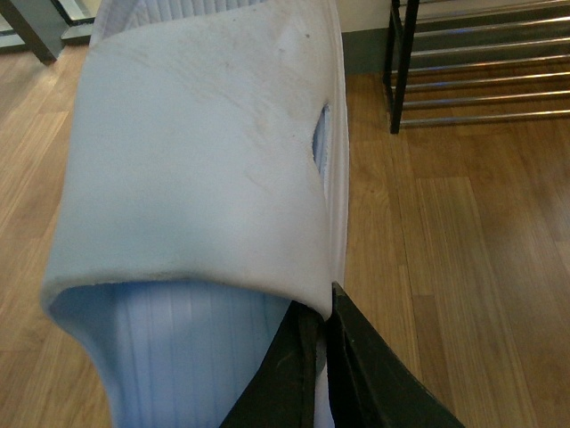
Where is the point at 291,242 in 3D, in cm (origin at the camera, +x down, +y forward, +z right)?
(0.5, 7.6, 0.1)

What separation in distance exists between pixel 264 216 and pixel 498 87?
880mm

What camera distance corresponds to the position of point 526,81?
0.755m

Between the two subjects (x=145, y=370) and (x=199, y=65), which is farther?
(x=145, y=370)

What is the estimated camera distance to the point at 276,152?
0.082 metres

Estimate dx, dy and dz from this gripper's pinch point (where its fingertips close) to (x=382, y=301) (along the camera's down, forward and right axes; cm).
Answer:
(10.9, 45.8, 14.5)

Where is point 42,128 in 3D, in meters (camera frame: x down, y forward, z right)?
(-0.269, 1.051, -0.723)

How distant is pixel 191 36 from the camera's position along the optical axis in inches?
3.59

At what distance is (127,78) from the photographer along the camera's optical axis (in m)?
0.088

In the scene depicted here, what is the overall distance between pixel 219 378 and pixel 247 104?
0.080 meters

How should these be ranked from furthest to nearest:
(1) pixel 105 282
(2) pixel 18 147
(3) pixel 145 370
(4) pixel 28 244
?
(2) pixel 18 147
(4) pixel 28 244
(3) pixel 145 370
(1) pixel 105 282

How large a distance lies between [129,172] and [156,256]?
2.2cm

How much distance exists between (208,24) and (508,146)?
2.409 feet

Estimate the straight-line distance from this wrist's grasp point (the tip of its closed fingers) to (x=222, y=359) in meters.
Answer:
0.037

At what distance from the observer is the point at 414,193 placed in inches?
25.89

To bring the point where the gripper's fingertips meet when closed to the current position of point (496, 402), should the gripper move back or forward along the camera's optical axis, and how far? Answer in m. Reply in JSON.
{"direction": "forward", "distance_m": 0.360}

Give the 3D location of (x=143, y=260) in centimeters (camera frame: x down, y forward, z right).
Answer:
(0.8, 6.9, -2.7)

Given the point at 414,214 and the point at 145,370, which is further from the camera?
the point at 414,214

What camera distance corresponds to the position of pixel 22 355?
61.3cm

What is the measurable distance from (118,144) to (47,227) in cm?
87.0

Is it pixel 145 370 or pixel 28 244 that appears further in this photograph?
pixel 28 244

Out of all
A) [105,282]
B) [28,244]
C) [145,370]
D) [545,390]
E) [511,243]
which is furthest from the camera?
[28,244]

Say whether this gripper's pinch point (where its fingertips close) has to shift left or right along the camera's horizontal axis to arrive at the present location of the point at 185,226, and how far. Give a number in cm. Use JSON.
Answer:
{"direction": "left", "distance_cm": 2.8}

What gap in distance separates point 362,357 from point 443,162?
27.17 inches

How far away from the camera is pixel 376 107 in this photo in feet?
2.570

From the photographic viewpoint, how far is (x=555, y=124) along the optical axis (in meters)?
0.675

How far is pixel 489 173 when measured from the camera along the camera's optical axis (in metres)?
0.649
